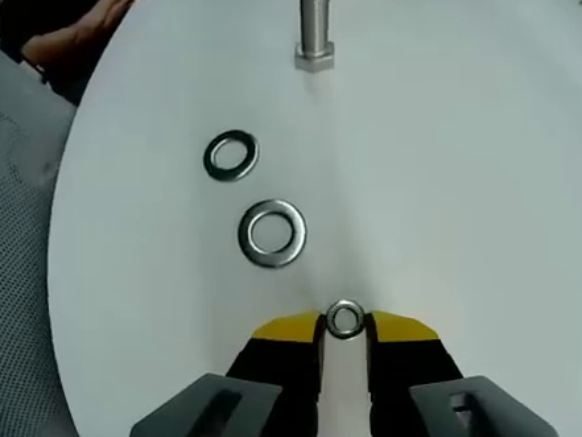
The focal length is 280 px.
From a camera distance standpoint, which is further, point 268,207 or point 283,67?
point 283,67

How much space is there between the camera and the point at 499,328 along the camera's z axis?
11.6cm

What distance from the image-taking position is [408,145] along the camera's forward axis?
160 millimetres

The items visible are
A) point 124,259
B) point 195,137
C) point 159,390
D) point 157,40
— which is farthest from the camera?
point 157,40

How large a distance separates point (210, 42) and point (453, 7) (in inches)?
11.28

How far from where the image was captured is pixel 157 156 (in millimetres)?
177

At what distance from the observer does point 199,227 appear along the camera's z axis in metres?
0.156

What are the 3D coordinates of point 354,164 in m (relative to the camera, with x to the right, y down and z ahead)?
(0.037, -0.032, 0.159)

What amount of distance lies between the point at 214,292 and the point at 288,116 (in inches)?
4.64

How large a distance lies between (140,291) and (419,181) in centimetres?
17.8

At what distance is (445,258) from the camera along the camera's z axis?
0.441 ft

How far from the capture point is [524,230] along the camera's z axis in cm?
13.1

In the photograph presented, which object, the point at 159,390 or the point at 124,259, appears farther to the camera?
the point at 124,259

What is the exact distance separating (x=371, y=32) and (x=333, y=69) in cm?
6.9

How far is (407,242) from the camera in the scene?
0.140 metres

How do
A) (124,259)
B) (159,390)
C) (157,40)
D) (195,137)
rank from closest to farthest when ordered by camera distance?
(159,390) → (124,259) → (195,137) → (157,40)

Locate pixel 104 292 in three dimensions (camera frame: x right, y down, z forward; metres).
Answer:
(-0.122, 0.050, 0.148)

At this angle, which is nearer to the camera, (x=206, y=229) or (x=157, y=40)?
(x=206, y=229)

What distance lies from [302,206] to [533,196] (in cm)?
15.9

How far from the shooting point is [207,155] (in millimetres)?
170

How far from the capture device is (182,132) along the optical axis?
0.181 m

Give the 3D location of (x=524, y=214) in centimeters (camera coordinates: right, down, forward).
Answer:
(15.0, 0.2, 13.5)

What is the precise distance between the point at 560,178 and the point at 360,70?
18.3 cm
